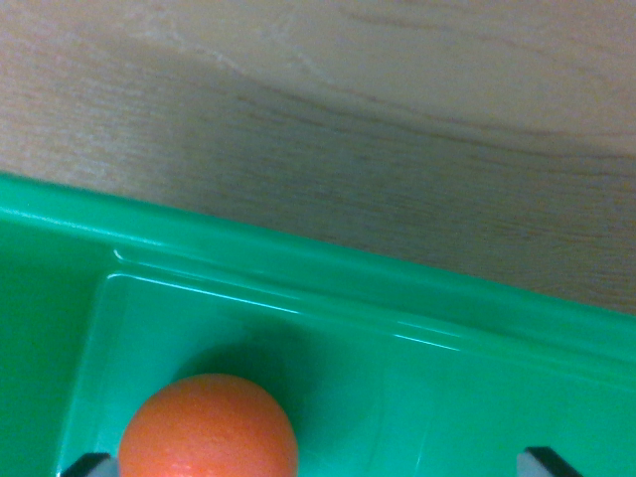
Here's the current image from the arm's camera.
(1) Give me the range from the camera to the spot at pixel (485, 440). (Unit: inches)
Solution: roughly 11.4 in
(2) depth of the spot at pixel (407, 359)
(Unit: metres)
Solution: roughly 0.290 m
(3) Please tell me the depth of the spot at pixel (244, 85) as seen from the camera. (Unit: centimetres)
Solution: roughly 29.1 cm
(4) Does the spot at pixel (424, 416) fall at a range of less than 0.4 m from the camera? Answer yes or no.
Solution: yes
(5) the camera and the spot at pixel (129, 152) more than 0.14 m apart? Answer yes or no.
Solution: yes
